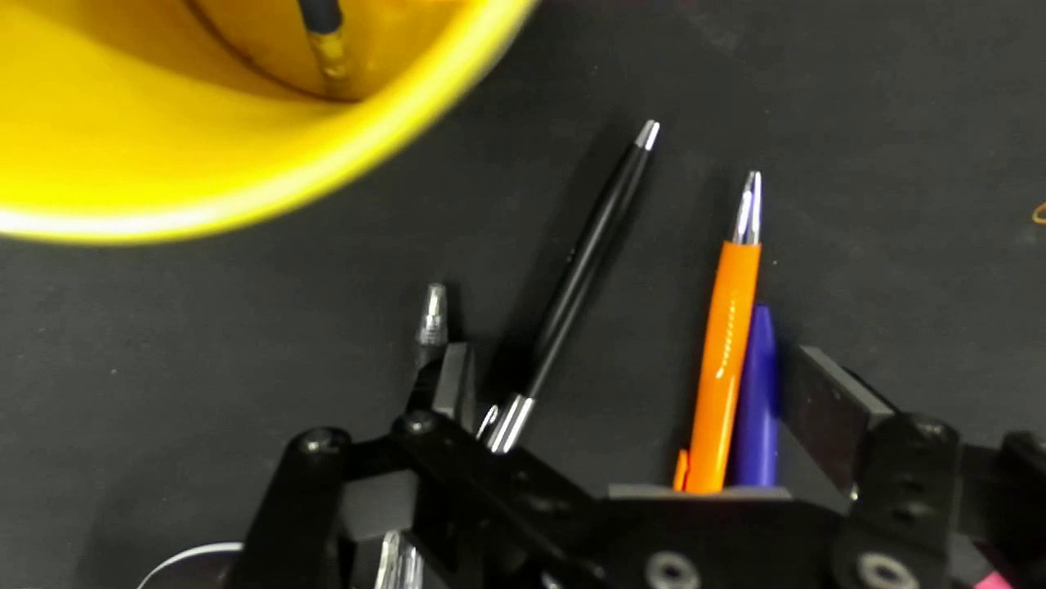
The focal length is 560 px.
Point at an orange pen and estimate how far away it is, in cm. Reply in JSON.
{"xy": [703, 463], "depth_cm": 15.8}
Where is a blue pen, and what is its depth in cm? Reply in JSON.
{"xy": [753, 465], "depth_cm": 15.7}
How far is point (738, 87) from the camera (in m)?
0.13
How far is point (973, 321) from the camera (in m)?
0.15
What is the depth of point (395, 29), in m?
0.12
